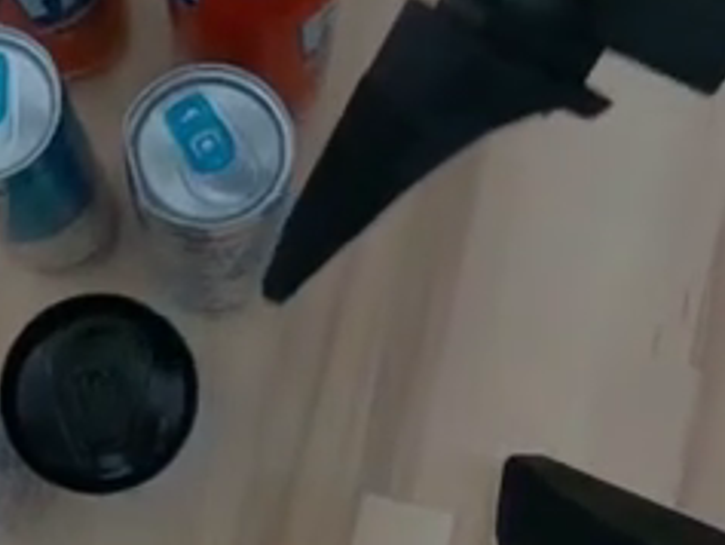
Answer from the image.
Report the depth difference of the spot at x=243, y=59 with respect to the spot at x=32, y=50.
Answer:
I'd say 64 mm.
In this image, which is closer: the spot at x=1, y=488 or the spot at x=445, y=206?
Answer:
Should be the spot at x=1, y=488.
How far is it from the spot at x=1, y=488 over to the spot at x=683, y=99?
Answer:
The distance is about 368 mm.
What's the length of the vector from the spot at x=243, y=59 to the spot at x=445, y=206?
Answer:
Straight line: 157 mm.
What's the range from the camera to the spot at x=646, y=417?
Answer:
Depth: 476 mm.
Distance between the spot at x=32, y=50 and the spot at x=646, y=417 please
Answer:
They're about 318 mm apart.
